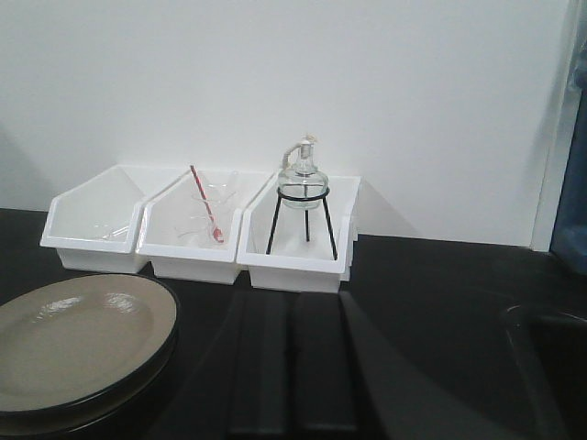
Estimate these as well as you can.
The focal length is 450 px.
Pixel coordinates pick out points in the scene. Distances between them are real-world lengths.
(1) How far is the point at (103, 424) from the point at (559, 258)?
Solution: Around 678 millimeters, point to point.
(2) Does the camera see the point at (103, 424) from a shorter distance than the point at (214, 315)? Answer yes or no.
Solution: yes
(3) How far does the point at (144, 113) lie from the point of view of this shot?
Solution: The depth is 846 millimeters.
